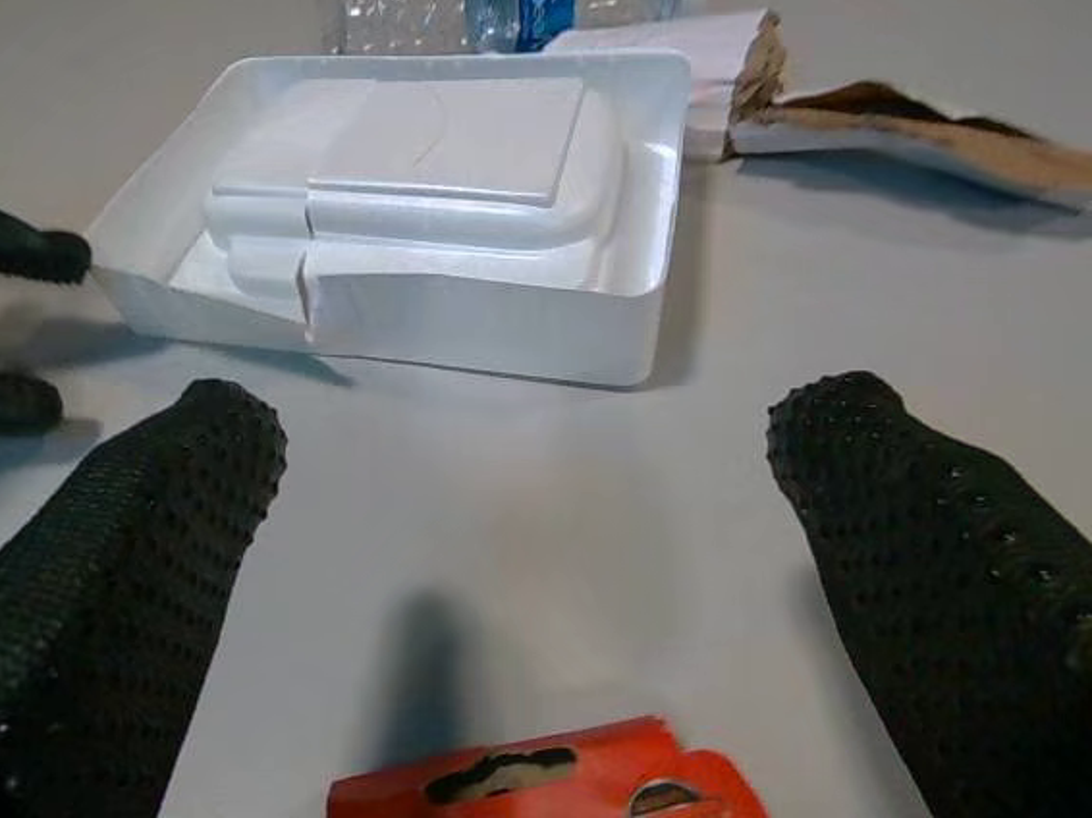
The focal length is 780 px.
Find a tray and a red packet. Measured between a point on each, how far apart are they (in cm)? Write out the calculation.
Tray: at (436, 203), depth ≈ 18.7 cm
Red packet: at (552, 791), depth ≈ 10.9 cm
Offset across the image ≈ 9.9 cm
Depth offset = 18.7 − 10.9 = 7.8 cm
Straight-line distance = √(offset across the image² + depth offset²) = √(9.9² + 7.8²) = 12.6 cm
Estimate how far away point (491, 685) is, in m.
0.132
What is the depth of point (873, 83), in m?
0.217
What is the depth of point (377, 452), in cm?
17.2
